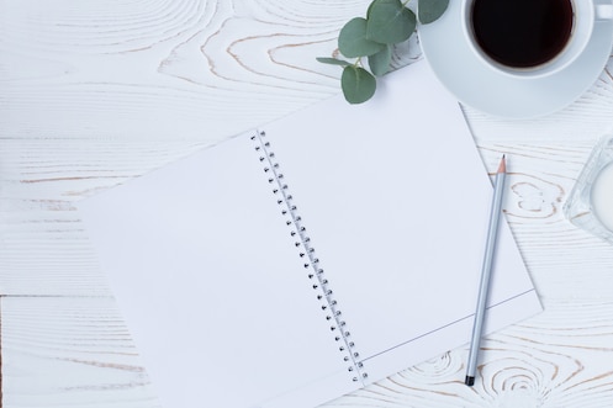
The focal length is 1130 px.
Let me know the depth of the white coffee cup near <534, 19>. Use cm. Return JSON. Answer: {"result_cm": 86.8}
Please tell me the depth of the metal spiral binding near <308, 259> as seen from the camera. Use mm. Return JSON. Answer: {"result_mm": 920}
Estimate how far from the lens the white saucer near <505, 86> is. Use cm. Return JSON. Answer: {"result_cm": 88.6}
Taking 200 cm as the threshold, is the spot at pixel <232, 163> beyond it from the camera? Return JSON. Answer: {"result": false}
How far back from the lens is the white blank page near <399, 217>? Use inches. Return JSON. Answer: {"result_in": 36.3}
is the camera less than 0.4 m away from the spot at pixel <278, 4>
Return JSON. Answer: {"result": false}
